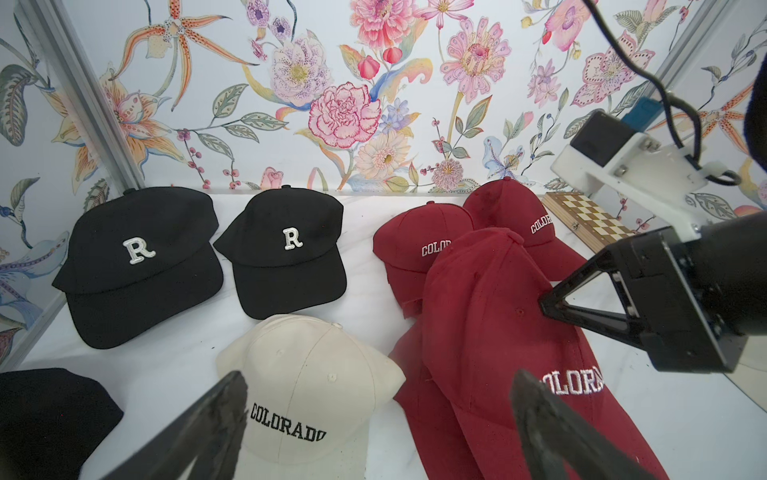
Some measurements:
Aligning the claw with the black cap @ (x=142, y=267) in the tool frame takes 32.5 centimetres to the left and 11.6 centimetres down.
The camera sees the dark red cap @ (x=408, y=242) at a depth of 45.7 centimetres.
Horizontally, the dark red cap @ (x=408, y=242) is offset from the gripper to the right.
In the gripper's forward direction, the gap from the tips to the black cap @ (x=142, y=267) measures 24.7 centimetres.
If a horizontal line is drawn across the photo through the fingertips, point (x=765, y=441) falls below it.
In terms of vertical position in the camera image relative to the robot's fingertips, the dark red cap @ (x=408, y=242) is further up.
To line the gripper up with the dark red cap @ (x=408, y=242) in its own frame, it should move 4.9 centimetres to the right and 13.1 centimetres down.
